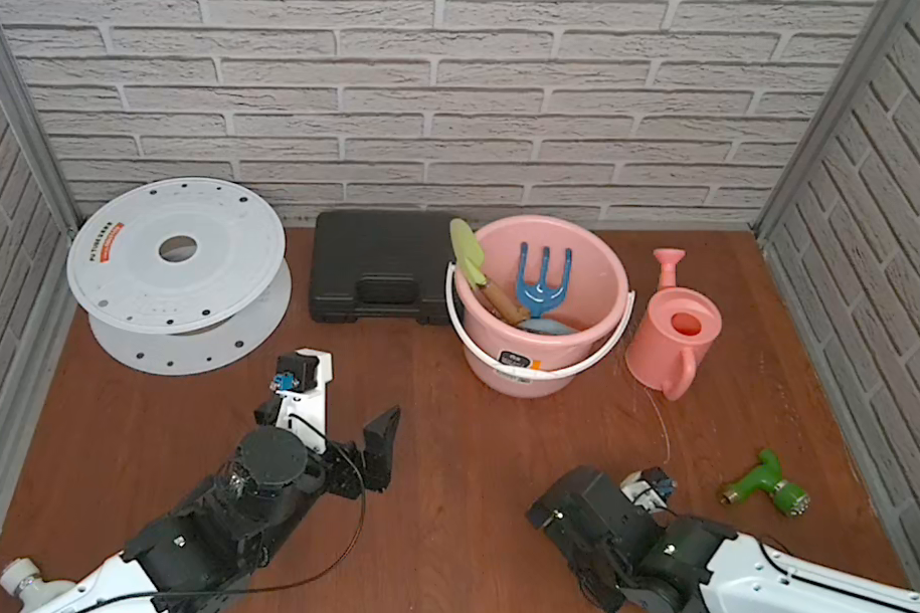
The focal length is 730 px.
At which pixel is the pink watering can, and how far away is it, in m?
(675, 328), 0.952 m
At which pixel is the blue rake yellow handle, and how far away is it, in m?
(542, 296), 1.006 m
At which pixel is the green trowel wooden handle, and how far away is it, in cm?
(469, 248), 94.7 cm
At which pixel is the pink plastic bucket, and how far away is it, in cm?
(553, 293), 101.1 cm
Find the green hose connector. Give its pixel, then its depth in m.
(766, 476), 0.929 m
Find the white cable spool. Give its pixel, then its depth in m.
(192, 274), 1.031 m
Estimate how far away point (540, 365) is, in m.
0.917
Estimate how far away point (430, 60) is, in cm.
102.7
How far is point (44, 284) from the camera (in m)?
1.187
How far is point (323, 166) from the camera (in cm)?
117.0
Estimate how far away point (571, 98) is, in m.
1.083
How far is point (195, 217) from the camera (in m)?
1.107
